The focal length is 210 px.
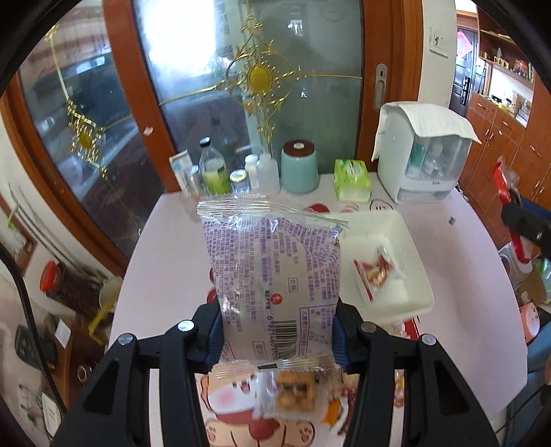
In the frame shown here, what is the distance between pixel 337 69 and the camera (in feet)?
1.44

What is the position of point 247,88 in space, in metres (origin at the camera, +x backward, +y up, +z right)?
(-0.478, 0.396, -0.074)

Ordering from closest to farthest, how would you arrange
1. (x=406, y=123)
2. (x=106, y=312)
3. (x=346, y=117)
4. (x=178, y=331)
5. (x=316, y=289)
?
(x=178, y=331), (x=316, y=289), (x=406, y=123), (x=346, y=117), (x=106, y=312)

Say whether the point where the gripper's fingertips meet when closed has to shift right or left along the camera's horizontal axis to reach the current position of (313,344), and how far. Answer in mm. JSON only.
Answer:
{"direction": "right", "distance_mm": 19}

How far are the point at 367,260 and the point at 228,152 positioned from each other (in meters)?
0.52

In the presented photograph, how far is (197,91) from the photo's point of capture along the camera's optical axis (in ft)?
1.54

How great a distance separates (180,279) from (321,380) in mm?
391

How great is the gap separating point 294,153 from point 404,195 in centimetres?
34.6

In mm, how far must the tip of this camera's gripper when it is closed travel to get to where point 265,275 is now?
44

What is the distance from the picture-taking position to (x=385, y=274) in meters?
0.37

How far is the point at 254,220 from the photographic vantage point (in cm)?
9.9

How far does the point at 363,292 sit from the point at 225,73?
0.63 meters

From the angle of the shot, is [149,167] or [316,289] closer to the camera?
[316,289]

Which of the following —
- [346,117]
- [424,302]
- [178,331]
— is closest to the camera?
[178,331]

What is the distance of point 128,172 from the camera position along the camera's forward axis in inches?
54.26

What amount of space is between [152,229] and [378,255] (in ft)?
2.12

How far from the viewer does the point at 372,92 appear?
1.557ft

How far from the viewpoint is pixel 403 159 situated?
17.57 inches

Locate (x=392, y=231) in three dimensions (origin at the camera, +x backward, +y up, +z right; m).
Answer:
(-0.461, 0.005, 0.288)

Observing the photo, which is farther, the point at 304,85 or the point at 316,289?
the point at 304,85

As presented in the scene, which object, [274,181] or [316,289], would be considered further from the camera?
[274,181]

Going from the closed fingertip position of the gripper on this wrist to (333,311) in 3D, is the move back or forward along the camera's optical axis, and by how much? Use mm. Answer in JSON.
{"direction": "back", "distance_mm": 39}

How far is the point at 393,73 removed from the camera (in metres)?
0.41

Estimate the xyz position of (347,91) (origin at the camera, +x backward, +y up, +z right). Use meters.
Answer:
(-0.493, 0.416, 0.217)

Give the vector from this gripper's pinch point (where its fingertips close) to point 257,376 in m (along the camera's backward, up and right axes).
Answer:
(-0.200, -0.234, -0.032)

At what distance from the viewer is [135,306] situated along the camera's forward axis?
439mm

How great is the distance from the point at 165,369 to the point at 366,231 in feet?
1.69
